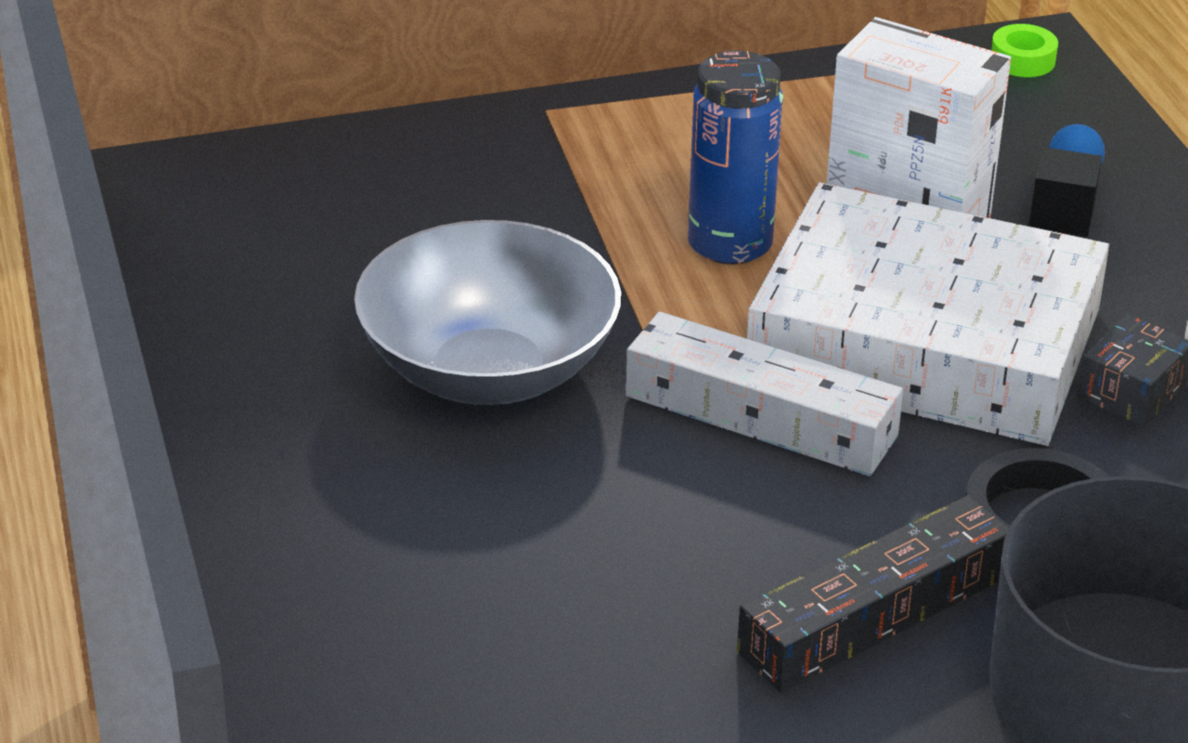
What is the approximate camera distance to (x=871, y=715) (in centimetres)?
154.9

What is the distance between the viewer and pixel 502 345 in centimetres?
182.7

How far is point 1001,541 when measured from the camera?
1621mm

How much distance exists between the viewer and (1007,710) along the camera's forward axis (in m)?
1.54

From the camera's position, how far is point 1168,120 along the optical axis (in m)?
3.55

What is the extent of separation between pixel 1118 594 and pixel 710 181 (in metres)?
0.44

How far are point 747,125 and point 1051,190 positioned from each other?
0.26m

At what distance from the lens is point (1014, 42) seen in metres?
2.16

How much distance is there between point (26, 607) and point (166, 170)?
0.89m

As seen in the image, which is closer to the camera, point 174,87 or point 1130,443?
point 1130,443

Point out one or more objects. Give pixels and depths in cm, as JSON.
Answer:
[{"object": "box", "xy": [764, 393], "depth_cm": 172.4}]

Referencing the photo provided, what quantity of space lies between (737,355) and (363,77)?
64.7 cm

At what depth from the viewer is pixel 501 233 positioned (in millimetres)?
1851

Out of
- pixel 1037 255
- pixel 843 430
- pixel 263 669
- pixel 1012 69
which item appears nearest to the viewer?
pixel 263 669

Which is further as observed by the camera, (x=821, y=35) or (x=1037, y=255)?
(x=821, y=35)

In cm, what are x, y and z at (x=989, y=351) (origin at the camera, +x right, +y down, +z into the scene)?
(26.4, -1.3, 173.5)

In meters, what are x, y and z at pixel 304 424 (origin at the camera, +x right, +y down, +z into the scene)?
(-0.196, 0.036, 1.760)

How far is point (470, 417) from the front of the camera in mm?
1769
